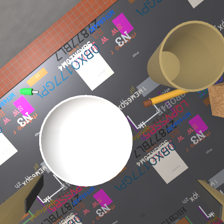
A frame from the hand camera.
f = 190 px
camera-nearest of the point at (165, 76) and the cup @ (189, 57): point at (165, 76)
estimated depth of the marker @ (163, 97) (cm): 35
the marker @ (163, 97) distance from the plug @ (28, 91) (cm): 24
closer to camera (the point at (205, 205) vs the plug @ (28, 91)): plug @ (28, 91)
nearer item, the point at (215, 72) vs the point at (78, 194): point at (215, 72)
